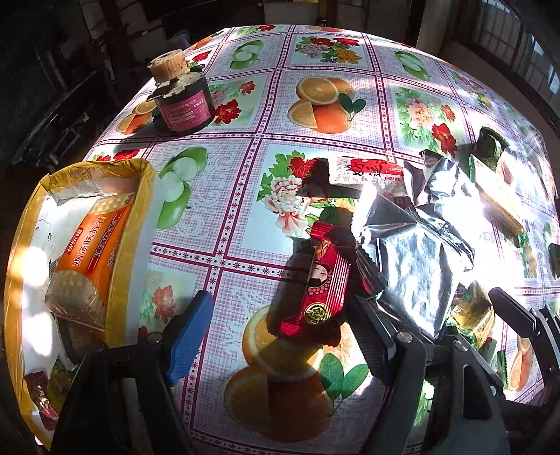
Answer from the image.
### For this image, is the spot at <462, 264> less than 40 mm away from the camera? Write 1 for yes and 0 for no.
0

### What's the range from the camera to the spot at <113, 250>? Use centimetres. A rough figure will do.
10

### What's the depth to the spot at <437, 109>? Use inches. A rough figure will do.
7

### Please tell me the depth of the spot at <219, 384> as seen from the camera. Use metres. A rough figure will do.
0.10

